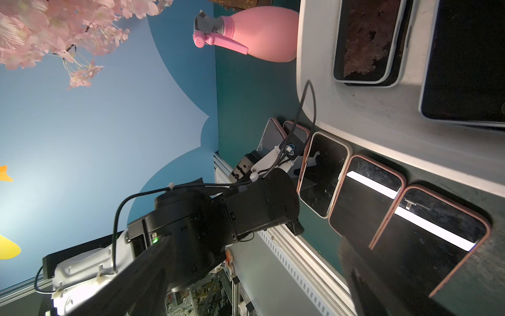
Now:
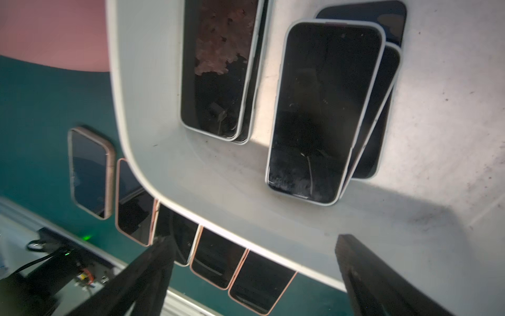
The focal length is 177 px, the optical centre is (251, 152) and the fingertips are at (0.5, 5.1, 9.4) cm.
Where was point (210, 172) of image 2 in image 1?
[356, 114]
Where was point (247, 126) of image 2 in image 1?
[397, 67]
